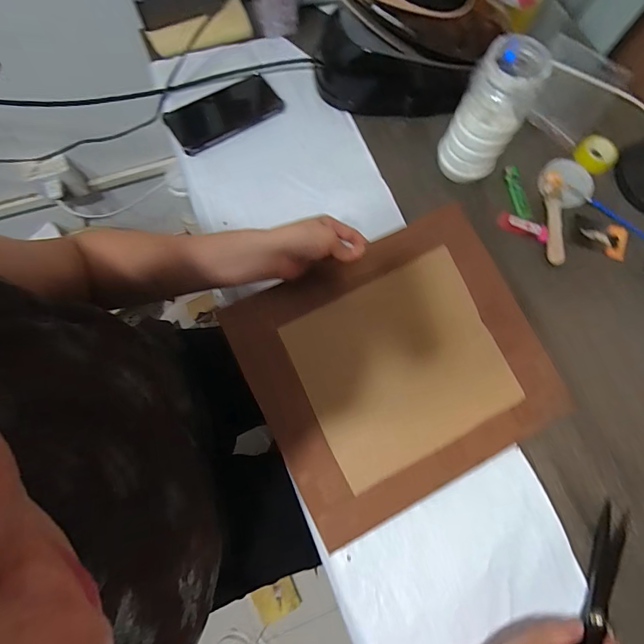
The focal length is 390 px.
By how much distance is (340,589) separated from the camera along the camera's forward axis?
1.357ft

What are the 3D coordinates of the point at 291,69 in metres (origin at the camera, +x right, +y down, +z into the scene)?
(-0.048, -0.399, 0.623)

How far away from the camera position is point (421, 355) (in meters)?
0.474

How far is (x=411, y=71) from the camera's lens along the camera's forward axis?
55.5cm

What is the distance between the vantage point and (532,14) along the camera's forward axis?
0.643m

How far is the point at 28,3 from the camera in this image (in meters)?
0.594

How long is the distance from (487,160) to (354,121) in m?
0.207

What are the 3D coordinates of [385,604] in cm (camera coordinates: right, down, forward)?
(6.6, 29.3, 40.9)

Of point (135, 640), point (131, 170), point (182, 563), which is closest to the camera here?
point (135, 640)

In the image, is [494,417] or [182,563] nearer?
[182,563]

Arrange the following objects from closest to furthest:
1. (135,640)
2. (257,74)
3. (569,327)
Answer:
(135,640) → (569,327) → (257,74)

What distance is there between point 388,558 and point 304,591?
0.779 metres

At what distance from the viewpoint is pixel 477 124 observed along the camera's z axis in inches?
19.19

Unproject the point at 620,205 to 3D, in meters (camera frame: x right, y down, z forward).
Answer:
(0.440, -0.172, 0.583)

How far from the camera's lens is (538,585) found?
0.422m

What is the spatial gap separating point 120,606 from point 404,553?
0.293 metres

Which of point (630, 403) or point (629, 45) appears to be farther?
point (629, 45)

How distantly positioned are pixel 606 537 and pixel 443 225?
0.401 metres

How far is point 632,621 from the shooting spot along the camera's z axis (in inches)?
16.35

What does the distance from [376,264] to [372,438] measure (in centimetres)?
20.9

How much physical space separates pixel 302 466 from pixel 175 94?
0.570 meters

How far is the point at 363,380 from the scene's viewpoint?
0.456m

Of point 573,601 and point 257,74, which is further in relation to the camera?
point 257,74
